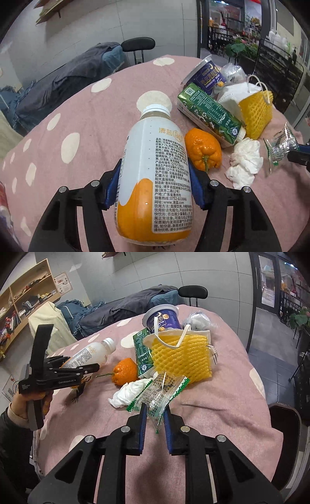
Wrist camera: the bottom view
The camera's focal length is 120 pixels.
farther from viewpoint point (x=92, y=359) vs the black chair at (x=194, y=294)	black chair at (x=194, y=294)
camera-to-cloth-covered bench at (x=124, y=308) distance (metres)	0.764
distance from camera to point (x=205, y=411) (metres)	0.131
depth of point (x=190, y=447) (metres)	0.060
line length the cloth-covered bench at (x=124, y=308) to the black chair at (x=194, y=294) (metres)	0.647
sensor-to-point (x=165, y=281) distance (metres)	1.039
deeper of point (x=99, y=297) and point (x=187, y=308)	point (x=99, y=297)
